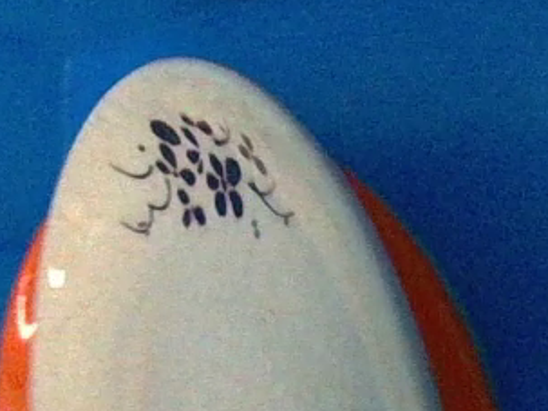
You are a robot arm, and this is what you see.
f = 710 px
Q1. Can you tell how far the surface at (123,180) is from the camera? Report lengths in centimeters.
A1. I'd estimate 15cm.

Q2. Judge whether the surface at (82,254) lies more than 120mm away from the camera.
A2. Yes.

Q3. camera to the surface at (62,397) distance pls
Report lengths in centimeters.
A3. Depth: 17cm.

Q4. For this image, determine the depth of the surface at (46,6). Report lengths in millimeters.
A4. Its depth is about 177mm.

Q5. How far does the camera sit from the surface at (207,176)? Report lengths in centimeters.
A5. Its depth is about 13cm.

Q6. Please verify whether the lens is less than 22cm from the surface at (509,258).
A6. Yes.

